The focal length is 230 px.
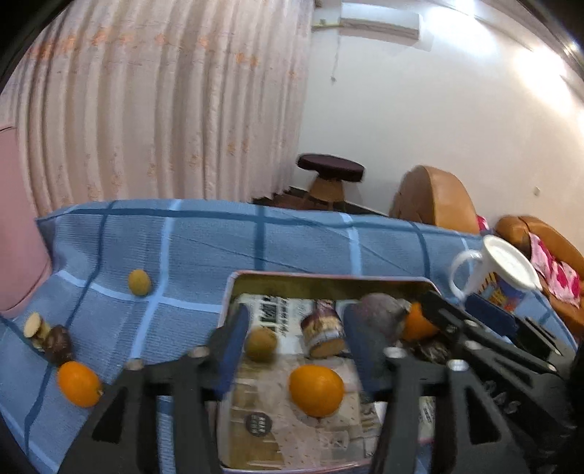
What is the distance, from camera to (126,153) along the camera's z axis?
0.777 metres

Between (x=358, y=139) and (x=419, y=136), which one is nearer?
(x=419, y=136)

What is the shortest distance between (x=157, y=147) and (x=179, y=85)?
36.7 centimetres

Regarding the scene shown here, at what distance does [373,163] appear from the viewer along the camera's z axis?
2.147 meters

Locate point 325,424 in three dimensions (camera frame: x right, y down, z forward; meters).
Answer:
(0.022, 0.122, 0.122)

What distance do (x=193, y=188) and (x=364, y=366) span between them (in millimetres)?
1366

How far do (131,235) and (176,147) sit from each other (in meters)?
1.117

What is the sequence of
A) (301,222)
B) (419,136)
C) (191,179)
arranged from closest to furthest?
1. (301,222)
2. (191,179)
3. (419,136)

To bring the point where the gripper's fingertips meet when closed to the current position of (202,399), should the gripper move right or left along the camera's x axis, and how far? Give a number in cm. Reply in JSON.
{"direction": "left", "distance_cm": 2.8}

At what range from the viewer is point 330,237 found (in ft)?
0.812

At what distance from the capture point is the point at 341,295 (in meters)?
0.212

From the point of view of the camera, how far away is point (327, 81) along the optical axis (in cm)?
185.5

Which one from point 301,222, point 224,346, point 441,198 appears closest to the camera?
point 224,346

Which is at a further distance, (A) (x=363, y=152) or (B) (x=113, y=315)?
(A) (x=363, y=152)

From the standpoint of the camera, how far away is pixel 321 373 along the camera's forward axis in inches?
5.13

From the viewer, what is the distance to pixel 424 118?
1656mm

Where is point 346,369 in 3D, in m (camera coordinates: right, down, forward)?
(0.043, 0.098, 0.163)

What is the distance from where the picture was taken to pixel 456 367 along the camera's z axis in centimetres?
5.8

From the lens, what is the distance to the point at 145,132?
0.797 meters

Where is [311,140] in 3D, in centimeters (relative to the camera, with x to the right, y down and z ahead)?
(19.5, -122.0, 226.8)

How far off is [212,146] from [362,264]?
51.77 inches

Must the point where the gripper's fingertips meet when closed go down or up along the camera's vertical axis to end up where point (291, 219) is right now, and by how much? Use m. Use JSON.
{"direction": "up", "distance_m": 0.071}

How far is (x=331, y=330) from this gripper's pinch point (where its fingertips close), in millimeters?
48

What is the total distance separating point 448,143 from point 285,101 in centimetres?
166.1

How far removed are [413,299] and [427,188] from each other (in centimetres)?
112.7

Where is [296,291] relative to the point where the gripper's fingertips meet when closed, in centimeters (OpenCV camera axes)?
(0.3, 0.2, 7.3)

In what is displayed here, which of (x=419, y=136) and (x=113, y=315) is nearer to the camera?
(x=113, y=315)
